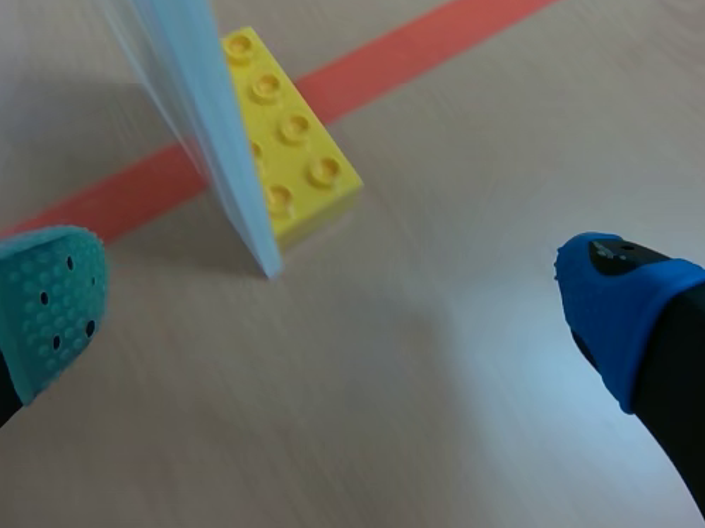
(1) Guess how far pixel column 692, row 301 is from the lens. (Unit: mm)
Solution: 79 mm.
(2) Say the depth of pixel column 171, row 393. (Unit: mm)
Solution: 166 mm.
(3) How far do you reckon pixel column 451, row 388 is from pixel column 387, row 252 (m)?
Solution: 0.046 m.
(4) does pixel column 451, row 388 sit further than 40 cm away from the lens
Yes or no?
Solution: No.
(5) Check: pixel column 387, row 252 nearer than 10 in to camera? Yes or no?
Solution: Yes.
